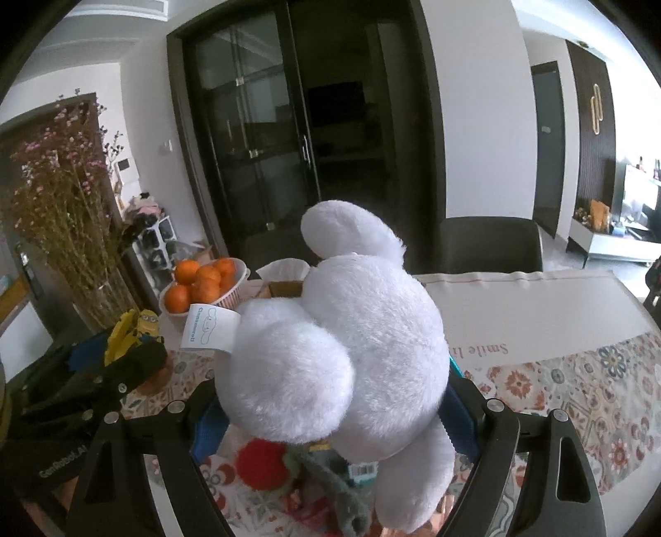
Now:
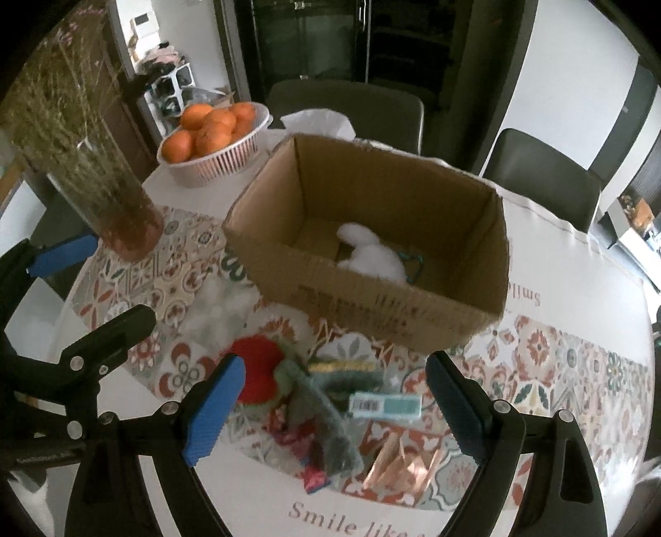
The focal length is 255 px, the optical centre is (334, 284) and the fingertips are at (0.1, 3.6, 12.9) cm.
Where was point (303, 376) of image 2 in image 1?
[306, 455]
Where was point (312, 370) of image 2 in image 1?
[312, 450]
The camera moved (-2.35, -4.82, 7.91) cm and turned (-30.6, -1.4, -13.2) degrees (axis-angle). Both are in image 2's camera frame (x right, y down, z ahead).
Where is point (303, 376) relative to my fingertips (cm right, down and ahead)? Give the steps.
In image 1: (306, 455)
Lens distortion: too large to triangulate
Depth by eye ≈ 21.0 cm
Right of the camera ≈ -2.7 cm
Down from the camera ≈ 7.9 cm
Offset = (right, down, depth) − fingertips = (-2.7, 7.9, 21.0) − (0.1, 3.6, 12.9) = (-2.8, 4.3, 8.1) cm
Would closing now pinch that exact spot? no
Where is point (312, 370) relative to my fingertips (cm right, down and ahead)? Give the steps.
In image 1: (312, 450)
Lens distortion: too large to triangulate
Depth by eye ≈ 21.9 cm
Right of the camera ≈ -2.0 cm
Down from the camera ≈ 7.7 cm
Offset = (right, down, depth) − fingertips = (-2.0, 7.7, 21.9) − (0.1, 3.6, 12.9) = (-2.1, 4.1, 9.0) cm
Would closing now pinch that exact spot? no
